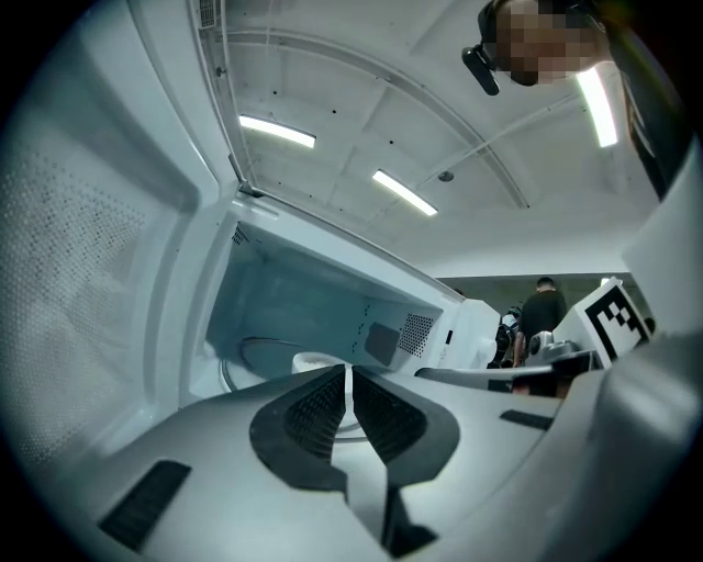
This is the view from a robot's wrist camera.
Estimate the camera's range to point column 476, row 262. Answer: 265 centimetres
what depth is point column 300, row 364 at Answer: 18 centimetres
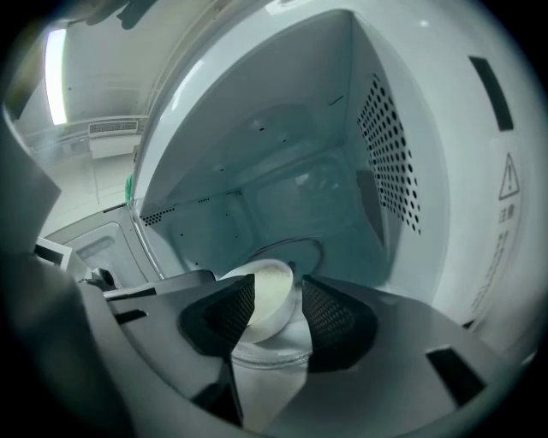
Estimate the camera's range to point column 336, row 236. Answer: 24 centimetres
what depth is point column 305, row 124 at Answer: 12 centimetres
